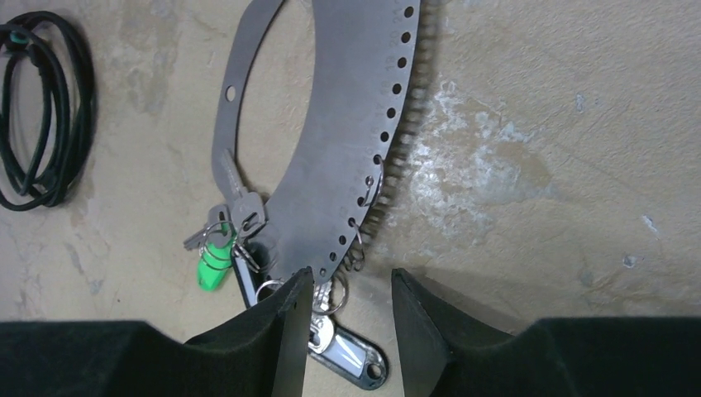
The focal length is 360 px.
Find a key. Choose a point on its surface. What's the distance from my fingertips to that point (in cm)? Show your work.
Where the fingertips would meet: pixel (352, 267), depth ≈ 14.8 cm
Key: pixel (244, 200), depth ≈ 19.5 cm
Forward = object depth − fingertip depth = 19.5 − 14.8 = 4.7 cm
Right of the fingertips ≈ -6.0 cm
Down from the fingertips ≈ -2.8 cm
Total distance = √(forward² + right² + down²) = √(4.7² + (-6.0)² + (-2.8)²) = 8.1 cm
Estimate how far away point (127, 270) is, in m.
0.272
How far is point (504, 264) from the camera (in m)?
0.135
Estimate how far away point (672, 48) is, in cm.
10.7
